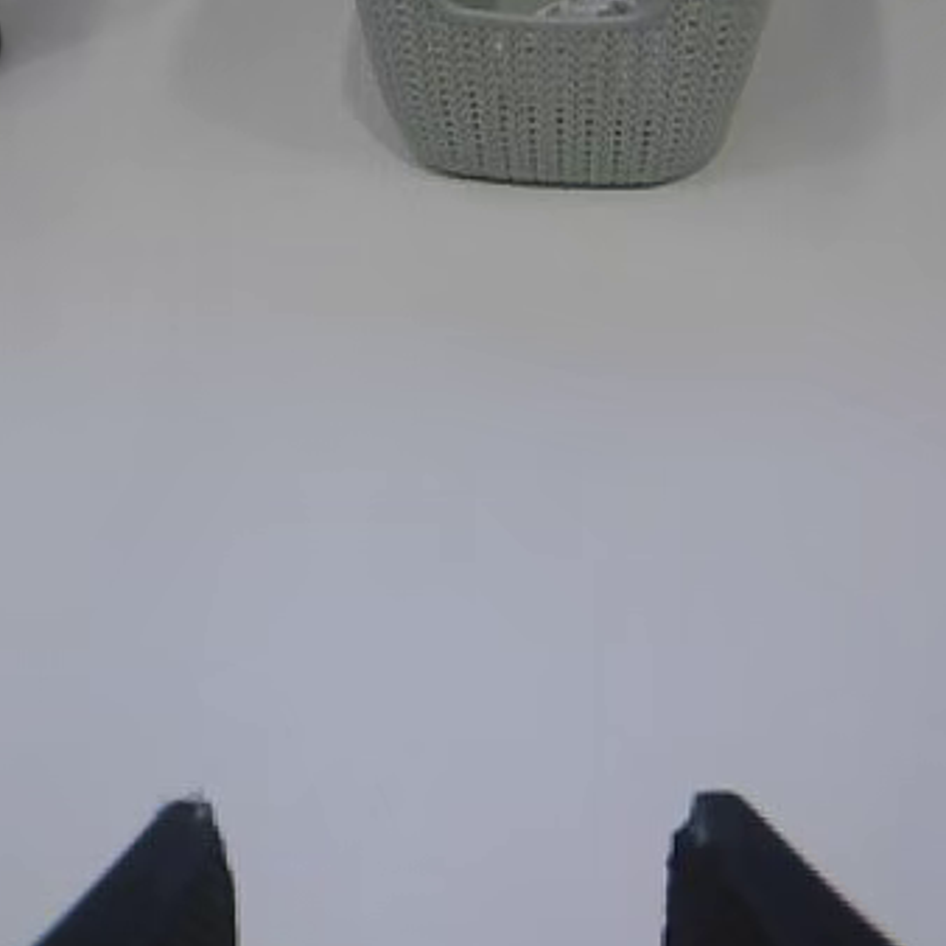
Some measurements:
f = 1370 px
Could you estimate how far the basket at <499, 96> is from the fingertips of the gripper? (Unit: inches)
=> Looks like 16.3 inches.
